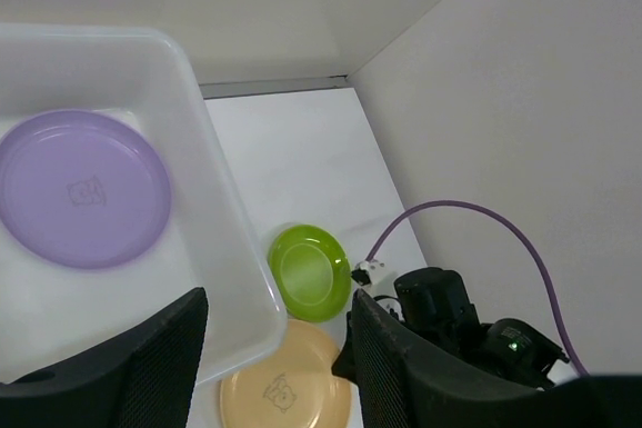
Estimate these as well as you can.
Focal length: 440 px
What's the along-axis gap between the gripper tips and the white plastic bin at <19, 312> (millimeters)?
approx. 150 mm
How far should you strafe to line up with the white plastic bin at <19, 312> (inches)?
left: 11.3 in
